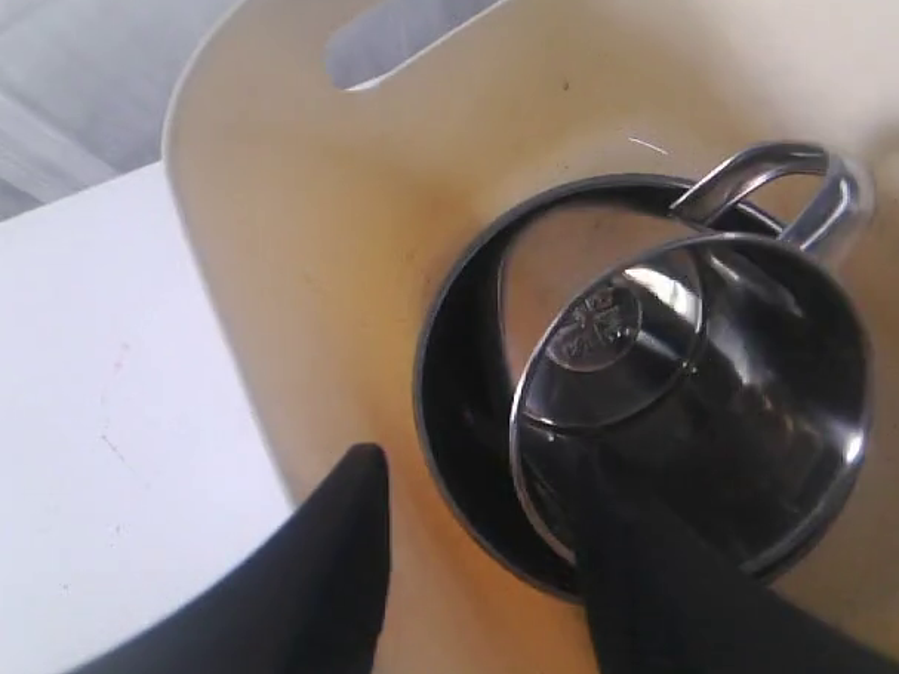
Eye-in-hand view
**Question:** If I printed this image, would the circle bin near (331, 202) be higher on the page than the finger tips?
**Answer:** Yes.

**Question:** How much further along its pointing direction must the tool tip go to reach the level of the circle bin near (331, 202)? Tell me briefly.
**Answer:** About 15.7 cm along the axis.

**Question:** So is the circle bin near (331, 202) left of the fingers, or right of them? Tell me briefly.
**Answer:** Left, I think.

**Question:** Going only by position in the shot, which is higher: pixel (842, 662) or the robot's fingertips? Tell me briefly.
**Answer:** The robot's fingertips are higher in the shot.

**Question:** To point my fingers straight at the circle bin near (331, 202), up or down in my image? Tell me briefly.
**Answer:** Needs to go up.

